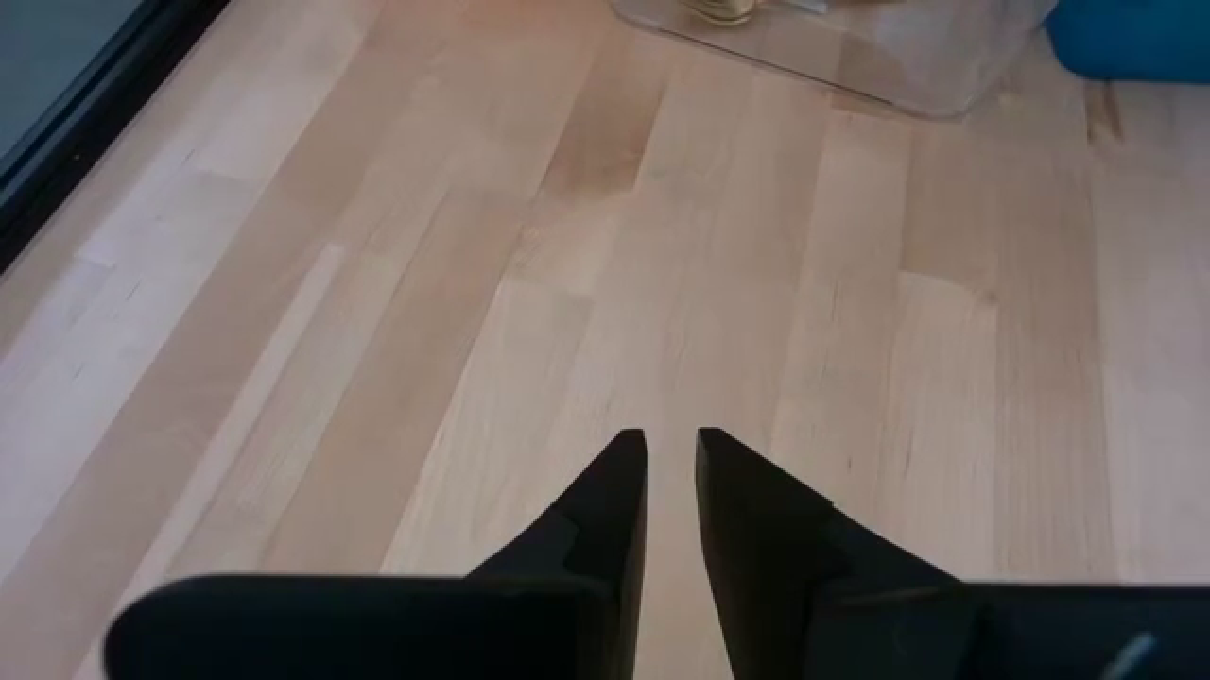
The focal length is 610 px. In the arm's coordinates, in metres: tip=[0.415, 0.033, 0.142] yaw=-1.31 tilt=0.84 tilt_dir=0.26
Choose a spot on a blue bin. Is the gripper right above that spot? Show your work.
Blue bin: at (1123, 38)
Where the gripper would land: (635, 571)
Error right in the picture ≈ 0.271 m
Error up in the picture ≈ 0.270 m
Picture right, in the arm's axes = (cos(yaw), sin(yaw)) = (cos(-1.31), sin(-1.31)) = (0.258, -0.966)
Picture up, in the arm's axes = (-sin(yaw), cos(yaw)) = (0.966, 0.258)
Move = error right × picture right + error up × picture up = 0.271 × (0.258, -0.966) + 0.270 × (0.966, 0.258) = (0.331, -0.192) m
Target = tip + move = (0.415, 0.033) + (0.331, -0.192) = (0.746, -0.159) m
Distance to move = √(0.331² + (-0.192)²) = 0.383 m
Lined up (within 0.02 m)? 0.383 ≥ 0.02, so no
